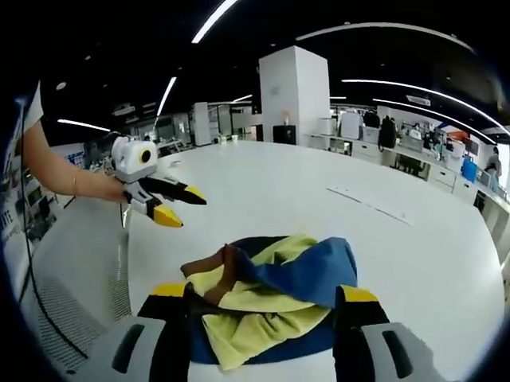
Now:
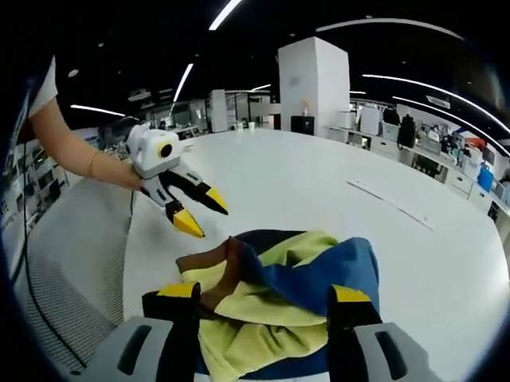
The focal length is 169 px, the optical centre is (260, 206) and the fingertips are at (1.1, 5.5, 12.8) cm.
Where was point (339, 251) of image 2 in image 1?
[317, 250]
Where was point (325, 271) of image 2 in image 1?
[307, 266]
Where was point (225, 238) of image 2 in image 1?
[221, 246]
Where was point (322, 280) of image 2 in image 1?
[305, 273]
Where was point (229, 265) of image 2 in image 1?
[226, 268]
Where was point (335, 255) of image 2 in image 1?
[314, 254]
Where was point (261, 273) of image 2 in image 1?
[254, 271]
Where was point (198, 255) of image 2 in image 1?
[199, 261]
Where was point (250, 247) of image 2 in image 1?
[244, 252]
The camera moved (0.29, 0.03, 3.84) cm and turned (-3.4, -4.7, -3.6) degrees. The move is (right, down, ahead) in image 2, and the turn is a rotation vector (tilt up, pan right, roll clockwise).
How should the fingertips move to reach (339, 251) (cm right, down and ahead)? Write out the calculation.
Same point in image 1: (317, 250)
Lens distortion: too large to triangulate
Estimated depth ≈ 16.1 cm
Right of the camera ≈ 8.3 cm
Down from the camera ≈ 4.8 cm
Offset = (right, down, depth) − fingertips = (8.3, 4.8, 16.1) − (1.1, 5.5, 12.8) = (7.2, -0.7, 3.3) cm
Is that point where the fingertips would close? no
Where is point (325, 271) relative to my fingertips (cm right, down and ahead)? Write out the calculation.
Same point in image 1: (307, 266)
Lens distortion: too large to triangulate
Estimated depth ≈ 14.2 cm
Right of the camera ≈ 6.0 cm
Down from the camera ≈ 6.1 cm
Offset = (right, down, depth) − fingertips = (6.0, 6.1, 14.2) − (1.1, 5.5, 12.8) = (4.9, 0.6, 1.4) cm
Is that point where the fingertips would close? maybe
